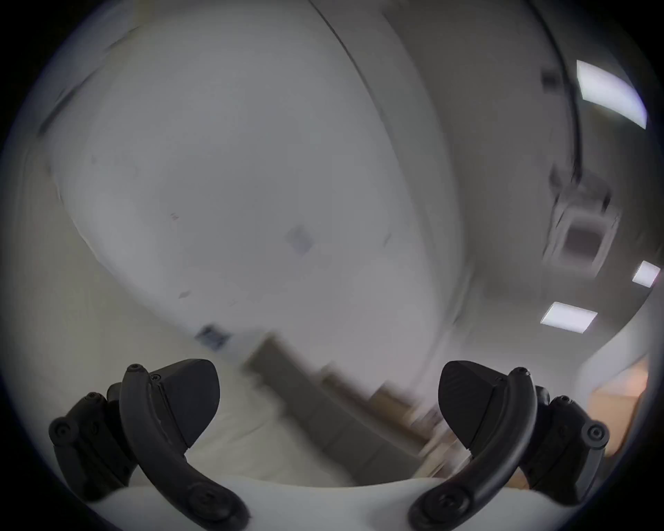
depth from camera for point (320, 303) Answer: Approximately 162.8 cm.
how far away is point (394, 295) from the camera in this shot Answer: Approximately 246.5 cm.
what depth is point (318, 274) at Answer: Approximately 157.1 cm.
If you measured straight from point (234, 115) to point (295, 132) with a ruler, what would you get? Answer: Approximately 47.3 cm.
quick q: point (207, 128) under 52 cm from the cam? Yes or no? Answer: No.
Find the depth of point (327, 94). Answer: Approximately 133.4 cm.
